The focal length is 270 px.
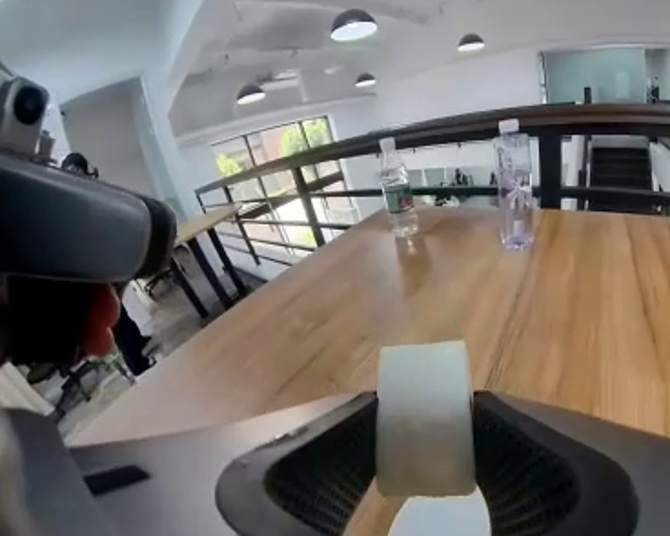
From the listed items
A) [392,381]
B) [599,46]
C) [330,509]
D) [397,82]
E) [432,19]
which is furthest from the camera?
[397,82]

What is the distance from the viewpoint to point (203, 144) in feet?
15.507

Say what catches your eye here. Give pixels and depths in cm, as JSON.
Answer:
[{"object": "food", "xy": [426, 416], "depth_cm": 8.6}]

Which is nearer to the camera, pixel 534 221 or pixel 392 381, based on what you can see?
pixel 392 381

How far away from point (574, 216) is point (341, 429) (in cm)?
63.0

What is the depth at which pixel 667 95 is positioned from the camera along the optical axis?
1.837 m

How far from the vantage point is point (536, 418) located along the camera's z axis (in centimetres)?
5.8

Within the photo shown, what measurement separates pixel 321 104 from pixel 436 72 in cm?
243.9

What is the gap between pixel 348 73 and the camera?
17.408ft

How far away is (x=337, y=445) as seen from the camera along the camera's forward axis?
0.253 feet

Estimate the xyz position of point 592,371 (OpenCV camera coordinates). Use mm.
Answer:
(248, 110, 185)

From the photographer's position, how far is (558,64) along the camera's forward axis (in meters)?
3.079

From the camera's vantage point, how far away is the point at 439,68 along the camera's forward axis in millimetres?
4475

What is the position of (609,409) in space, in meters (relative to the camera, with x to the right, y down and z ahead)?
(0.232, 0.135, 0.149)

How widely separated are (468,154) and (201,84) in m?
5.044

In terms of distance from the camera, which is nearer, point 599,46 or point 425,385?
point 425,385

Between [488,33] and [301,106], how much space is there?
12.585ft

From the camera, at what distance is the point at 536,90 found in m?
3.404
